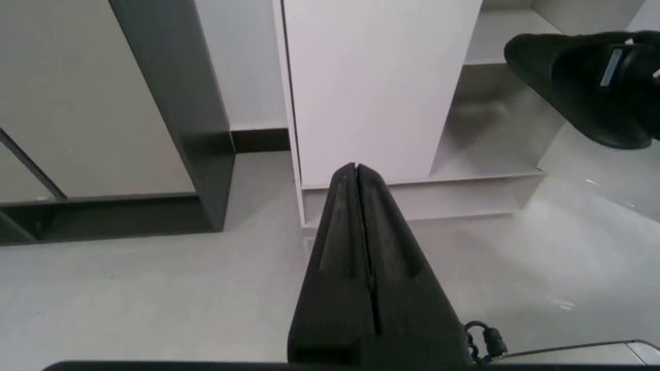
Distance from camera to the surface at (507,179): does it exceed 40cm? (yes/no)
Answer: Yes.
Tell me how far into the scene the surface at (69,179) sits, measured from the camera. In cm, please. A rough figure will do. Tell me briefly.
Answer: About 60cm from the camera.
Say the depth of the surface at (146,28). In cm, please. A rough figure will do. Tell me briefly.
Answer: Depth: 46cm.
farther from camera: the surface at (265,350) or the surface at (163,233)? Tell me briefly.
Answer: The surface at (163,233) sits farther back.
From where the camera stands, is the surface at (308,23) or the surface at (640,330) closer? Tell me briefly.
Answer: The surface at (308,23) is in front.
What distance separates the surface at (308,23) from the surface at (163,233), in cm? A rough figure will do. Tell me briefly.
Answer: approx 55cm
